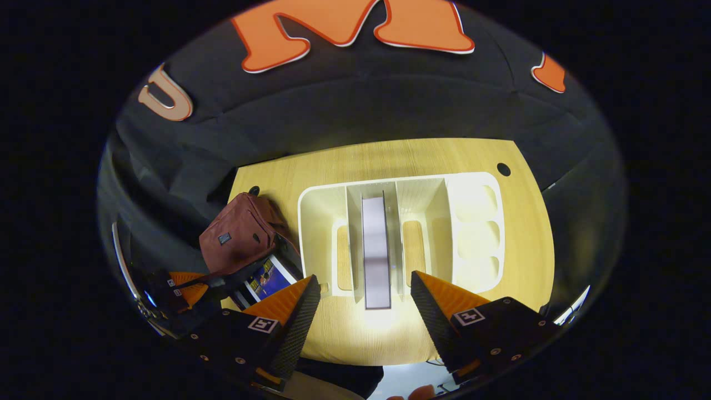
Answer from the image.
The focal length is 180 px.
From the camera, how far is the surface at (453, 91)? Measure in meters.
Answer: 0.243m.
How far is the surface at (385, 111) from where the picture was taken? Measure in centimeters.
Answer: 33.3cm.
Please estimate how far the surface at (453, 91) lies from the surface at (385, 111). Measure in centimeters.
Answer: 15.8cm.
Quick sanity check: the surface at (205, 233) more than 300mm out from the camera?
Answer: Yes.
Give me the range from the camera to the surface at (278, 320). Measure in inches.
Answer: 2.9in.
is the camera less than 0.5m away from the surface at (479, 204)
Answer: Yes.
